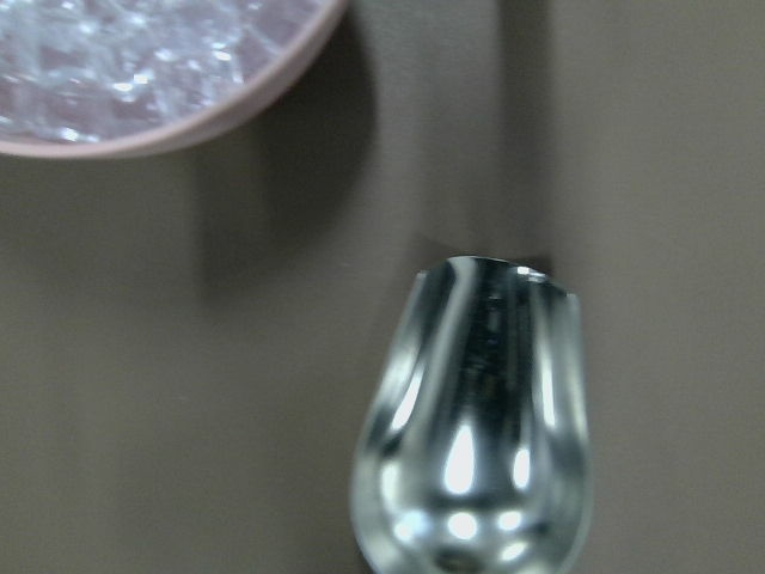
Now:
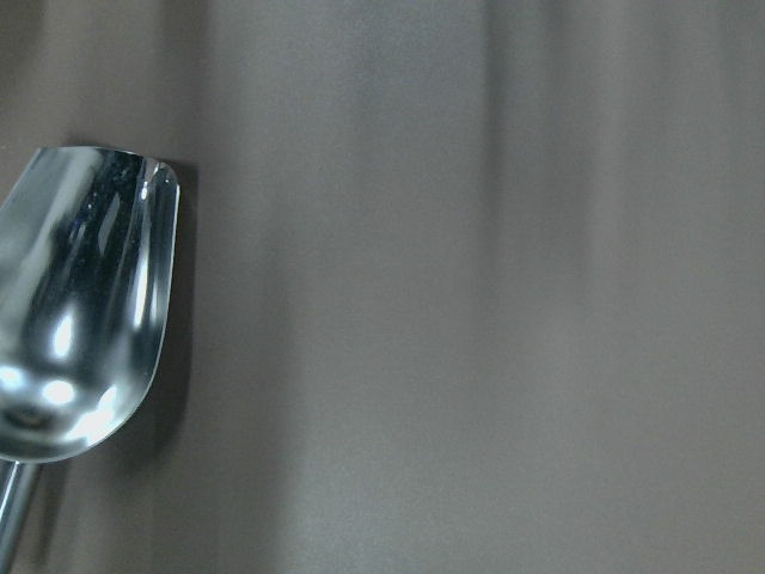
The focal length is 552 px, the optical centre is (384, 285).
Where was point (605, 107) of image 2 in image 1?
out of view
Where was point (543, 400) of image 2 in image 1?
out of view
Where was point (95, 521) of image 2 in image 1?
out of view
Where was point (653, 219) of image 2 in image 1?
out of view
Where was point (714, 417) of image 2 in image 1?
out of view
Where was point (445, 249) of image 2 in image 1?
out of view
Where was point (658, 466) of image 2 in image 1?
out of view
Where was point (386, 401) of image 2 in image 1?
out of view
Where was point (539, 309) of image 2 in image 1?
out of view
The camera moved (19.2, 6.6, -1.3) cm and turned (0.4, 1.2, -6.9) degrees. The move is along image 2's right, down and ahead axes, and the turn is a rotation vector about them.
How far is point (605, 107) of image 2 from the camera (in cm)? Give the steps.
Match in image 1: out of view, so can't triangulate
Depth by eye ≈ 28.5 cm
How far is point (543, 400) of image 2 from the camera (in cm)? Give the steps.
Match in image 1: out of view, so can't triangulate
Depth by eye ≈ 28.7 cm
